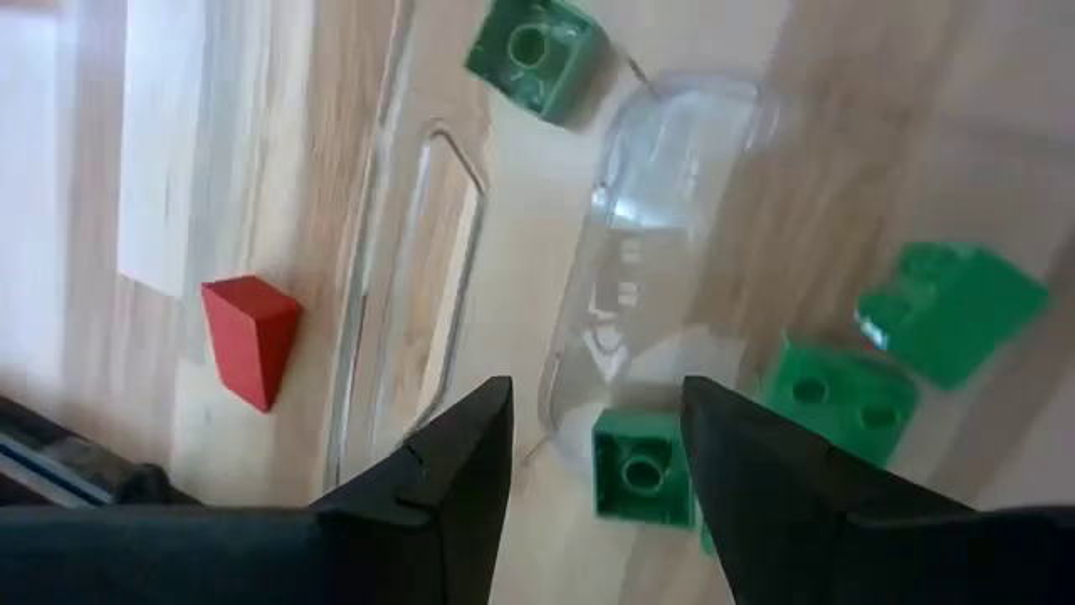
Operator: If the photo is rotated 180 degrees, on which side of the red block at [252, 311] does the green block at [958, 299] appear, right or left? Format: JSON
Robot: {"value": "left"}
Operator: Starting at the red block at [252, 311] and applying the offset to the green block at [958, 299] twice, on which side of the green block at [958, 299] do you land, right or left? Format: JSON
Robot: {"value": "right"}
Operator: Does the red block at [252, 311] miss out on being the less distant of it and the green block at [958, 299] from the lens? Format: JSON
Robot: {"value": "yes"}
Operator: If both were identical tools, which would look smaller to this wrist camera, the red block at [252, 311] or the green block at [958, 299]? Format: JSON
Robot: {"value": "the red block"}
